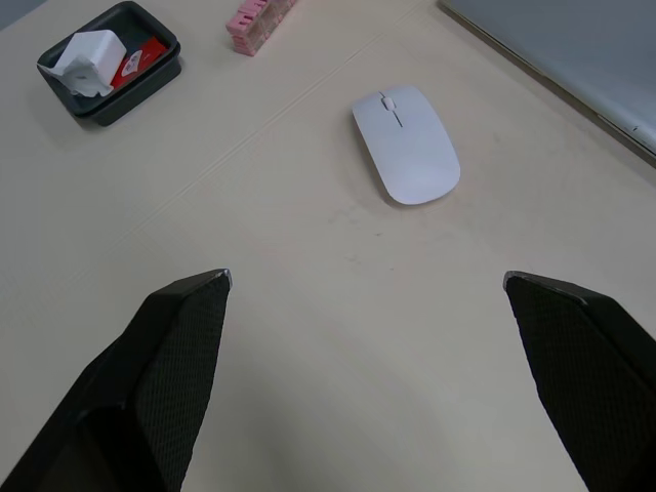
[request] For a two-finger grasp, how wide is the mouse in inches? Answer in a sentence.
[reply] It measures about 2.2 inches.
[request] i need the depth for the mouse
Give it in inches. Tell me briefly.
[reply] 11.5 inches from the camera.
